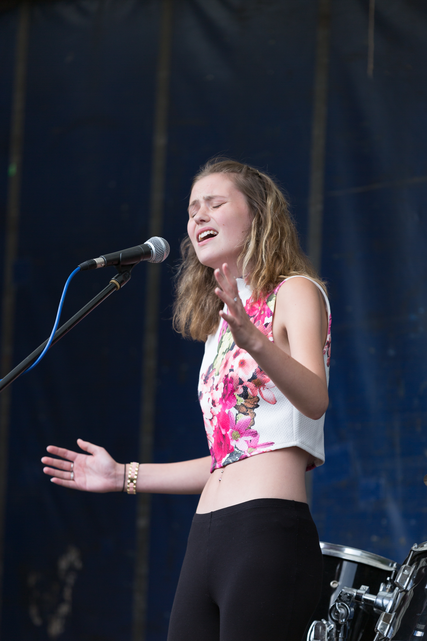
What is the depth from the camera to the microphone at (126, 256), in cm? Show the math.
Opposite edges: (80, 269), (167, 241)
True size across the view: about 19.5 cm
Apparent size = sqrt((167 - 80)^2 + (269 - 241)^2) = 91 px
Focal length: about 2920 px
Distance = focal length * true size / apparent size = 2920 * 19.5 / 91 = 625.7 cm
